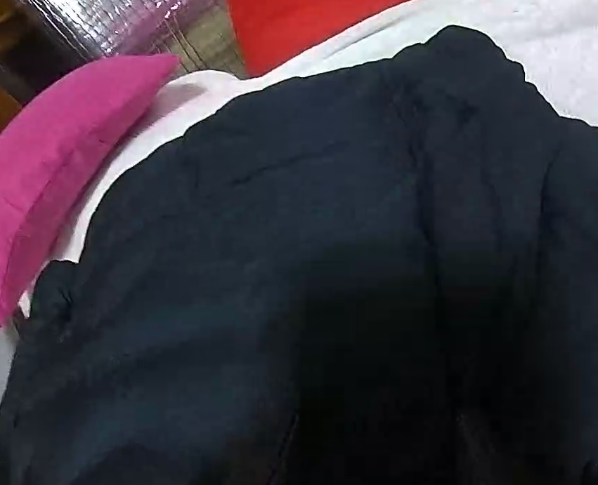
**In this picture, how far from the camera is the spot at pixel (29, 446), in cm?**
The depth of the spot at pixel (29, 446) is 21.4 cm.

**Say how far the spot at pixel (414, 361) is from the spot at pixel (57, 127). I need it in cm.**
The distance of the spot at pixel (414, 361) from the spot at pixel (57, 127) is about 49.7 cm.

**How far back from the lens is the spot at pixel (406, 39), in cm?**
As far as I can tell, the spot at pixel (406, 39) is 39.7 cm from the camera.

